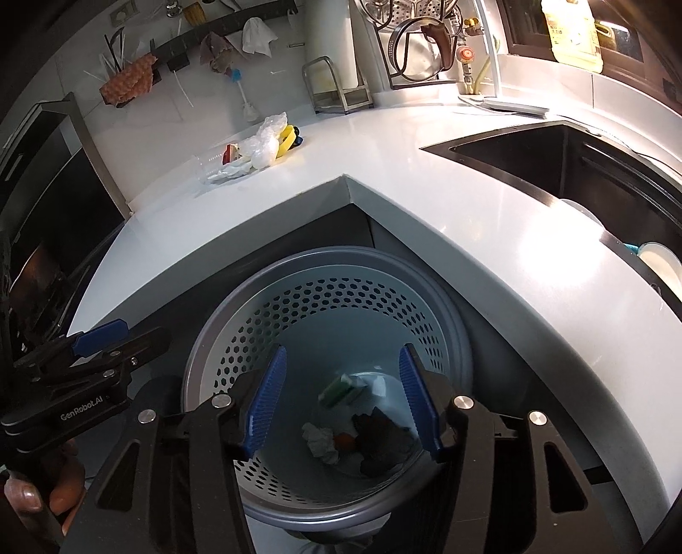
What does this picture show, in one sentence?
A gripper with blue-padded jaws is held over a grey bin with a few pieces of rubbish in it, next to a white kitchen counter.
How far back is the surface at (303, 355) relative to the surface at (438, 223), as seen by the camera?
8.2 in
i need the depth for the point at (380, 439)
13.3 in
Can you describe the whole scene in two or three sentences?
This is a kitchen with a white countertop that bends around a corner, with a dark sink on the right and utensils and cloths hanging on the wall at the back. A round grey bin with a perforated upper part stands in the corner below the counter, holding a few discarded items. A black gripper with blue pads reaches in from the bottom of the view, and some crumpled plastic and other small items lie on the counter.
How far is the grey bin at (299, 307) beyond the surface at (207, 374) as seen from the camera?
3.1 in
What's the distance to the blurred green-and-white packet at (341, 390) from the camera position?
15.2 in
